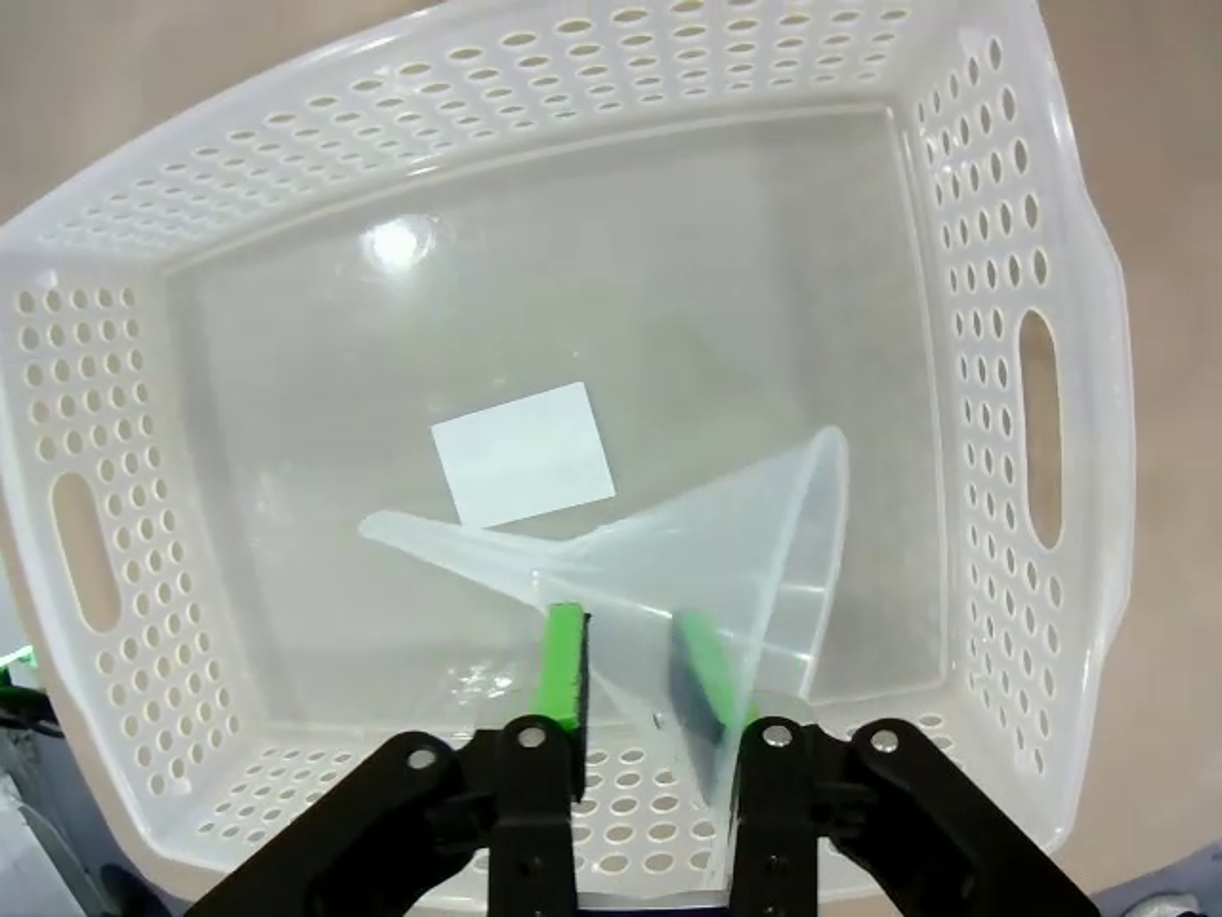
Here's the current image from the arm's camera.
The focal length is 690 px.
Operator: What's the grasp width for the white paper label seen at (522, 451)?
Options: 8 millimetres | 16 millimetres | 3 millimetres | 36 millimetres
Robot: 36 millimetres
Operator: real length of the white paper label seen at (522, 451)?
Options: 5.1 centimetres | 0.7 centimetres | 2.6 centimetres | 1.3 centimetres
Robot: 5.1 centimetres
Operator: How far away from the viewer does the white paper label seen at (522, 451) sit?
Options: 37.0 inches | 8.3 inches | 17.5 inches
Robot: 8.3 inches
